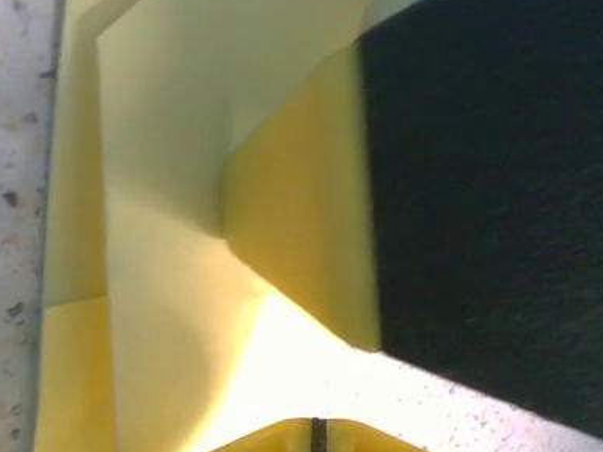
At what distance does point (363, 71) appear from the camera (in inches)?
2.69

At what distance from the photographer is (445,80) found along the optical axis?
0.065 meters

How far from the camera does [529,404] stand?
0.065 metres

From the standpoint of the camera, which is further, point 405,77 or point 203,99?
point 203,99

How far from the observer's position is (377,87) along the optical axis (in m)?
0.068

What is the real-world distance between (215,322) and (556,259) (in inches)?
2.81

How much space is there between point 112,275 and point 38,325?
0.014 m

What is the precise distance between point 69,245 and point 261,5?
0.059m

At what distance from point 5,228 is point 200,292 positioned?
0.121ft

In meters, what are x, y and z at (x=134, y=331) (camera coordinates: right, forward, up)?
(-0.029, 0.105, -0.018)

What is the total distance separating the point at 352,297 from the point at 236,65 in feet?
0.205

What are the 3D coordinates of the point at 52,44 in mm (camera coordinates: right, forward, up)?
(-37, 91, 27)

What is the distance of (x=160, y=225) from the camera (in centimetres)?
10.6

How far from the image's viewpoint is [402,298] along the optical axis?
0.227 feet

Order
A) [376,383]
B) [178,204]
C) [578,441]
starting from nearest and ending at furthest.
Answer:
[178,204] < [376,383] < [578,441]

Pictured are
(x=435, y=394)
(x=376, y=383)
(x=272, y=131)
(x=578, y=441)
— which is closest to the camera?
(x=272, y=131)

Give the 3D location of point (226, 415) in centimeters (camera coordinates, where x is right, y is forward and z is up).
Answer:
(-1.5, 12.5, -3.9)

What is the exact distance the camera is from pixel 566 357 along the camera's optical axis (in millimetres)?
63

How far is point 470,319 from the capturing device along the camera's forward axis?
6.6 centimetres

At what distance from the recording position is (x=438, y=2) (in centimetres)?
6.4

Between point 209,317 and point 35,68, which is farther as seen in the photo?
point 209,317

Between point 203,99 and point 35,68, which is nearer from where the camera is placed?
point 35,68

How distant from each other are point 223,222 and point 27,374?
40 mm
